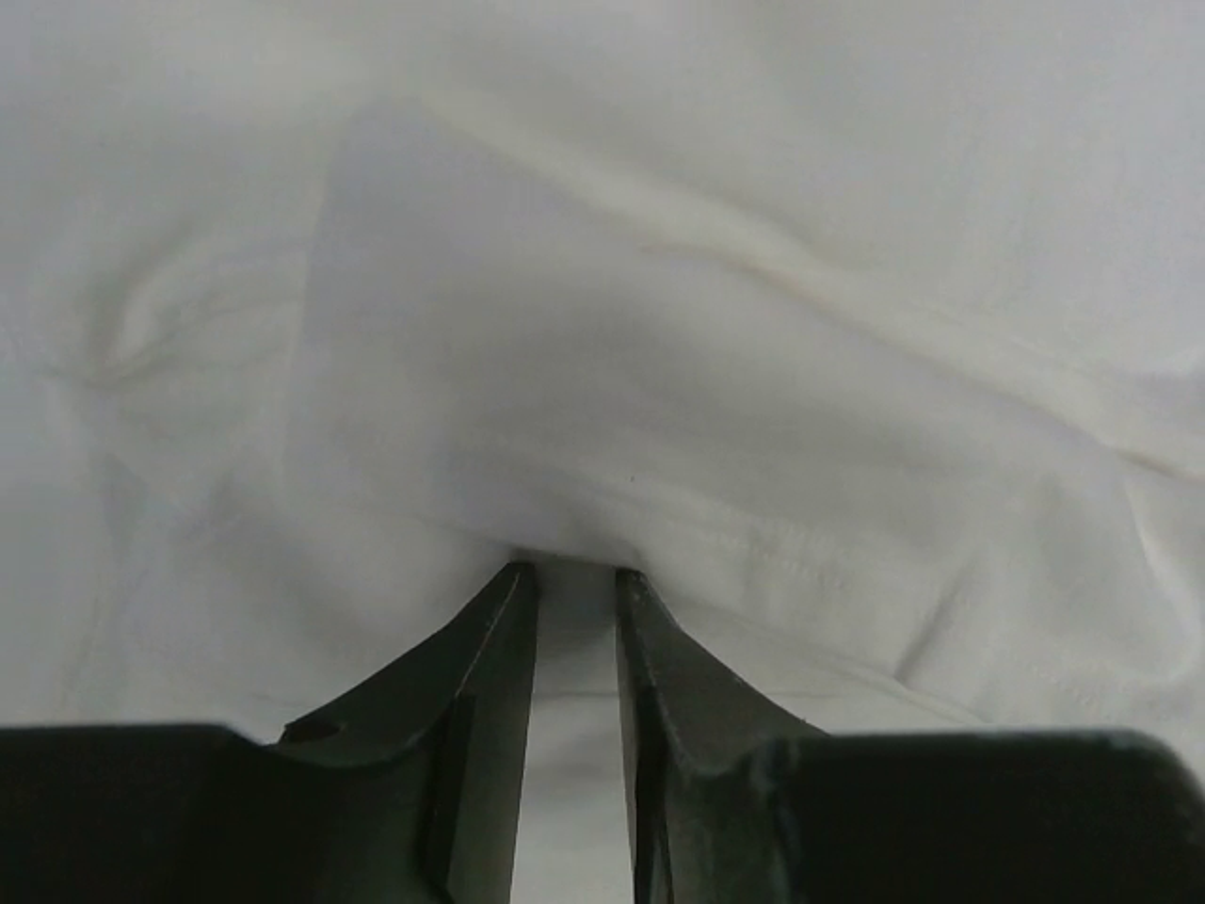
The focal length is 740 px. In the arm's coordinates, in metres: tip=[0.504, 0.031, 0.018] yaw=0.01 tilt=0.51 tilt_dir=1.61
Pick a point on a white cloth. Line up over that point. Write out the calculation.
White cloth: pixel (793, 309)
Spot straight below the gripper: (574, 574)
Error right in the picture ≈ 0.042 m
Error up in the picture ≈ 0.054 m
Picture right, in the arm's axes = (cos(yaw), sin(yaw)) = (cos(0.01), sin(0.01)) = (1.000, 0.010)
Picture up, in the arm's axes = (-sin(yaw), cos(yaw)) = (-0.010, 1.000)
Move = error right * picture right + error up * picture up = 0.042 * (1.000, 0.010) + 0.054 * (-0.010, 1.000) = (0.041, 0.054) m
New position = tip + move = (0.504, 0.031) + (0.041, 0.054) = (0.545, 0.085) m
Distance to move = sqrt(0.041^2 + 0.054^2) = 0.068 m
Already lined up (within 0.02 m)? 0.068 >= 0.02, so no
